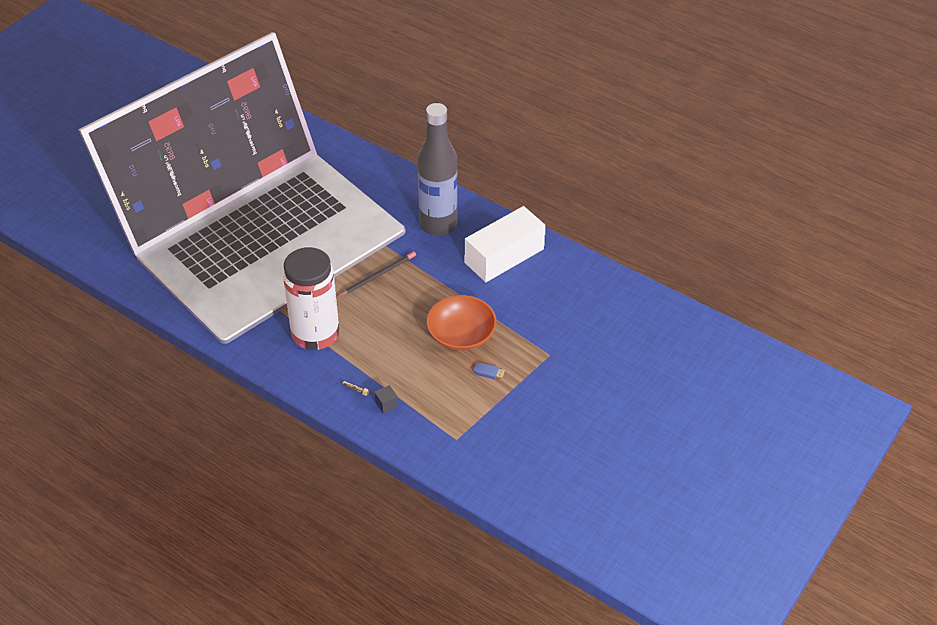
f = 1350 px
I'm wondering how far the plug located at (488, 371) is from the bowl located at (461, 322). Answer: I get 0.1 meters.
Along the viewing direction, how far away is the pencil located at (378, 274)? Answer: 2.1 meters from the camera.
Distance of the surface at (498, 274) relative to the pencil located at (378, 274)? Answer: 0.2 meters
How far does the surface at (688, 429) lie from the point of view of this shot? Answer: Its depth is about 1.9 meters.
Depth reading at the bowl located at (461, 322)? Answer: About 2.0 meters from the camera.
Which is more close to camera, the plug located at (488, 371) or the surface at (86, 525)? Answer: the plug located at (488, 371)
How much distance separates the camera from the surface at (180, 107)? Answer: Maybe 2.1 meters.
